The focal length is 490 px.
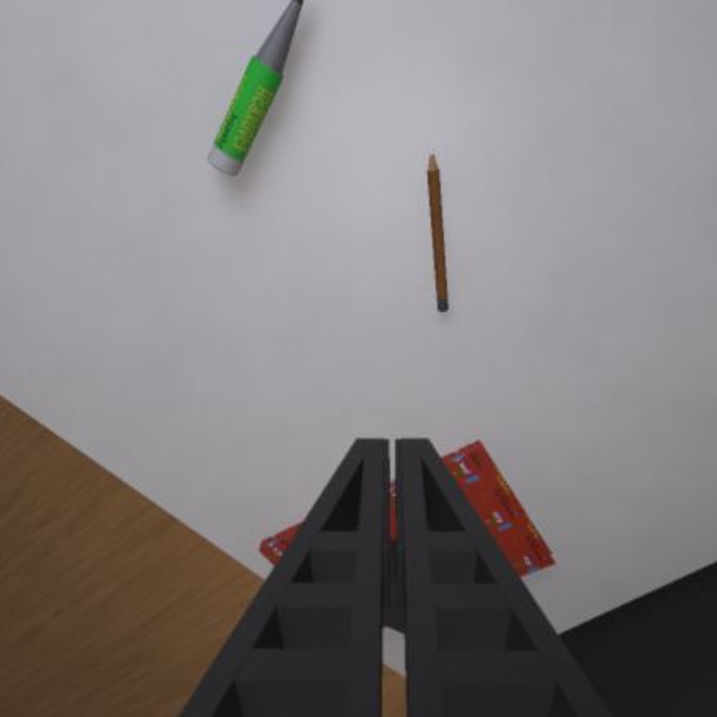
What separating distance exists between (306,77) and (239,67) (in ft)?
0.124

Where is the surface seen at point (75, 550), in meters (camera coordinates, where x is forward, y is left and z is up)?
(1.399, 0.786, -0.537)

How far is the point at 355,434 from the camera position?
0.397m

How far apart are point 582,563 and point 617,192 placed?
339mm

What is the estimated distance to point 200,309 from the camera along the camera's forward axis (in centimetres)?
35.3

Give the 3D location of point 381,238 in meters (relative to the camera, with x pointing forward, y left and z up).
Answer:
(0.323, -0.016, 0.079)

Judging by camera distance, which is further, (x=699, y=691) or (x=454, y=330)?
(x=699, y=691)

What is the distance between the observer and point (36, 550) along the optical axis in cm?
140.6

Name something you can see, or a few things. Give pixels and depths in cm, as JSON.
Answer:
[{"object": "pencil", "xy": [438, 233], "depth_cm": 31.2}, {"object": "marker", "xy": [256, 91], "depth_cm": 27.2}]

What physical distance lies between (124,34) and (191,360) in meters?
0.203

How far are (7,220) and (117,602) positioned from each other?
1510 millimetres

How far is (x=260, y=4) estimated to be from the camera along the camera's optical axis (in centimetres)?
26.9

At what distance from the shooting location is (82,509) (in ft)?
4.347

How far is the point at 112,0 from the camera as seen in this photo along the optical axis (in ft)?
0.894

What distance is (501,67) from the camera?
275 millimetres

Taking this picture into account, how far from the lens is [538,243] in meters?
0.319
